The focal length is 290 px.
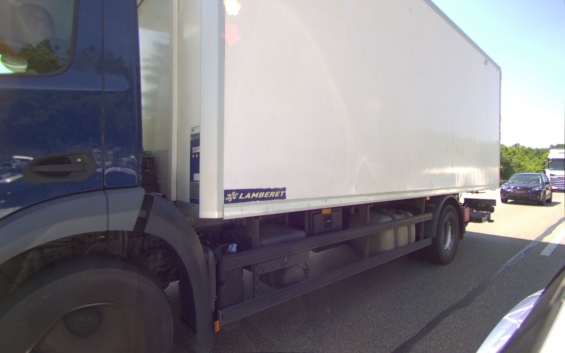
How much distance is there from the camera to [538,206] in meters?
13.7

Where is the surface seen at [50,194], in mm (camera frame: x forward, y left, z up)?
(1514, 1181, -105)

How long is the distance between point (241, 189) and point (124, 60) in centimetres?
106

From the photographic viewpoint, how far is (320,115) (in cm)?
271

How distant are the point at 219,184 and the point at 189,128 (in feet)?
2.08

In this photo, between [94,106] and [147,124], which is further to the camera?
[147,124]

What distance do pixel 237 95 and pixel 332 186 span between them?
4.15 feet

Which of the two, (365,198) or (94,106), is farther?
(365,198)

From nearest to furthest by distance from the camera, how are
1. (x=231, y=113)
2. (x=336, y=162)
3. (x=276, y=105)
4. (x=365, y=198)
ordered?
1. (x=231, y=113)
2. (x=276, y=105)
3. (x=336, y=162)
4. (x=365, y=198)

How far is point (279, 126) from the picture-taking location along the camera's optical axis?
2400 millimetres

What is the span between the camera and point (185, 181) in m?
2.44

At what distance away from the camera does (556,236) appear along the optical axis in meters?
7.26

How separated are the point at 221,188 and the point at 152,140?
537 mm

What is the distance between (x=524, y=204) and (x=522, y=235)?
1007 cm

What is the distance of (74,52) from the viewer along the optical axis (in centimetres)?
181

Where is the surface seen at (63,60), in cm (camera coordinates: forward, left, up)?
(179, 132, 67)

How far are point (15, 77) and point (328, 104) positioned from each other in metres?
2.23

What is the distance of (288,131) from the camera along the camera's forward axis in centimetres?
242

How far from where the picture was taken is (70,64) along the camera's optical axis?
1765mm

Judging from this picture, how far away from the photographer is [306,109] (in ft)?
8.49

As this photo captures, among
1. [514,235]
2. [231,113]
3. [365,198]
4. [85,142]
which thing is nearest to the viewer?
[85,142]

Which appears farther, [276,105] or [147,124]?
[276,105]

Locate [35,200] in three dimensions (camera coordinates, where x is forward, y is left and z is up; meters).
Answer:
(1.48, 1.23, -0.13)
